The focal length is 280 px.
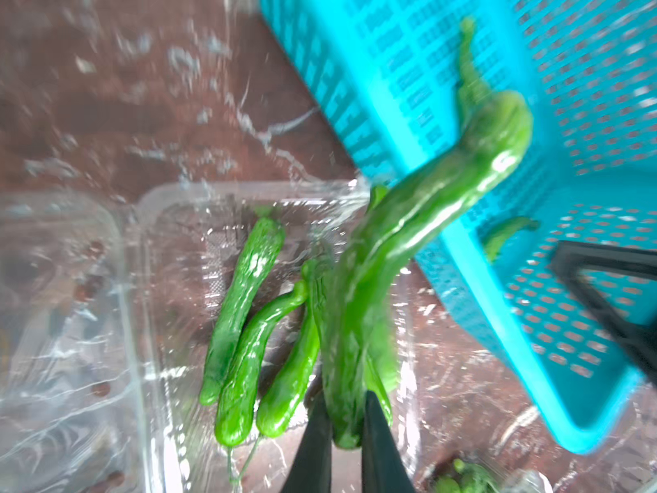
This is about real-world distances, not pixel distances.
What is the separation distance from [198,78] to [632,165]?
0.362 m

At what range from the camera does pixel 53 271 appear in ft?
0.513

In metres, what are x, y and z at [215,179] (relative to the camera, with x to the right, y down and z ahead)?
(-0.071, -0.039, 0.178)

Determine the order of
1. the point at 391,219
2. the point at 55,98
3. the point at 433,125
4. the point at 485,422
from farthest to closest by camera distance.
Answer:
the point at 485,422, the point at 433,125, the point at 55,98, the point at 391,219

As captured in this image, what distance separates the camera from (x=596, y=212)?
0.250m

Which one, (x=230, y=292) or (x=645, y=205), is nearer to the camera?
(x=230, y=292)

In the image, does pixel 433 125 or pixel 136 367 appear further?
pixel 433 125

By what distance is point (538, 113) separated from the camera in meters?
0.260

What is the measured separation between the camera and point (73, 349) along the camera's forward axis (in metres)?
0.161

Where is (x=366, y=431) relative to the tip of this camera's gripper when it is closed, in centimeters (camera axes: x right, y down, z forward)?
(0.4, -0.3, -2.0)

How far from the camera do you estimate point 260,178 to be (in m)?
0.187

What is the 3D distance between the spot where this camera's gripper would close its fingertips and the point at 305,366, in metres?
0.090

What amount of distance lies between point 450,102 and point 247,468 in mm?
305

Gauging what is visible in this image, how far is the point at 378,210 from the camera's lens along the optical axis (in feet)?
0.210

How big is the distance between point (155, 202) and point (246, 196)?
0.051m

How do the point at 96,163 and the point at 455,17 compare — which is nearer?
the point at 96,163

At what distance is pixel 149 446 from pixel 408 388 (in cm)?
18.6

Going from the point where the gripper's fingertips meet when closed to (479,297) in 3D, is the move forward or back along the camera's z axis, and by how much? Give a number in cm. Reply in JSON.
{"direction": "forward", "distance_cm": 2.1}

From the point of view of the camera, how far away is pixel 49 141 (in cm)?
15.3

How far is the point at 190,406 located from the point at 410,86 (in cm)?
26.6

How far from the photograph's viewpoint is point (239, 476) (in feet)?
0.630

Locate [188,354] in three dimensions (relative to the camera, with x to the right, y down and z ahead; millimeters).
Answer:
(-87, 63, 178)

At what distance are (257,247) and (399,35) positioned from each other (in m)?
0.187

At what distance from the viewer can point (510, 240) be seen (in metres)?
0.266

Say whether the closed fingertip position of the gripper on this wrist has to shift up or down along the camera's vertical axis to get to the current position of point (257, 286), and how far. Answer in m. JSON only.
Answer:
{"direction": "up", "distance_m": 0.027}

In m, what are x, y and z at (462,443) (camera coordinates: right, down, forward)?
(0.129, 0.177, 0.257)

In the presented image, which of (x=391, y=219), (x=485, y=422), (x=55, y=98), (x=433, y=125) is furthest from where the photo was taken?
(x=485, y=422)
